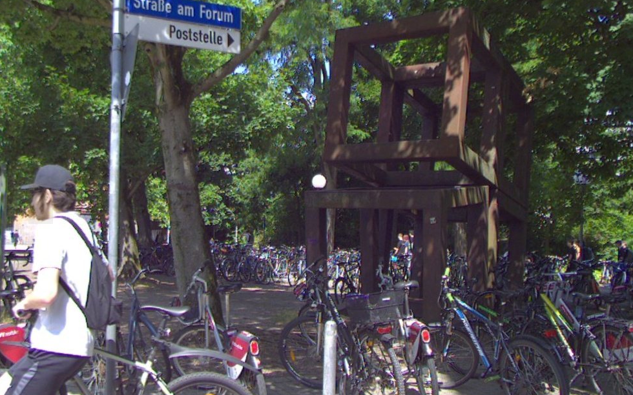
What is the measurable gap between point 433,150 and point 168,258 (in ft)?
14.2

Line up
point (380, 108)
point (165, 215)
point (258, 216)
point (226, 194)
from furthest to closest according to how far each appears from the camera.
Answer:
point (226, 194), point (258, 216), point (380, 108), point (165, 215)

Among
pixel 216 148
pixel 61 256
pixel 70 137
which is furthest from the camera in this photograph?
pixel 70 137

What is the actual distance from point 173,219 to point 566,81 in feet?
17.6

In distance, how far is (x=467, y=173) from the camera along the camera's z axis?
422 inches

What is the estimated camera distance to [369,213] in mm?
11967

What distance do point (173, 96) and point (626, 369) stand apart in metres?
5.29

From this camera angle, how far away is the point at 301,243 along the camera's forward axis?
10.3 m

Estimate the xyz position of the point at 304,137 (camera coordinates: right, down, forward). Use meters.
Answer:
(-0.71, -2.89, 32.59)

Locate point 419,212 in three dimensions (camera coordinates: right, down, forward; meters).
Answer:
(1.42, 0.20, 9.31)

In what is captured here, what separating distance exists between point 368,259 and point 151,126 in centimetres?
569

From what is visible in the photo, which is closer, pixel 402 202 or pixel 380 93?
pixel 402 202

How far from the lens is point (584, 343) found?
5997mm

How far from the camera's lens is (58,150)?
15.9m

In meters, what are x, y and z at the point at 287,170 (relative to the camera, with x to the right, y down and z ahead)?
(-1.79, -1.50, 37.15)

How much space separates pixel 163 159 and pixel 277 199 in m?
36.6

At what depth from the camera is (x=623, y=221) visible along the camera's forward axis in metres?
34.8

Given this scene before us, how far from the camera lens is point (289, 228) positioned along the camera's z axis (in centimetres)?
4378

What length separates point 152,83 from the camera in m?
7.39

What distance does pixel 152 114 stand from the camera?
24.4ft

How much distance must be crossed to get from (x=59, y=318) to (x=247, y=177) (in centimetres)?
3695

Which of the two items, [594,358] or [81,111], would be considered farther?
[81,111]

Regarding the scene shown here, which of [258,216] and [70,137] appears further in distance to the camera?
[258,216]
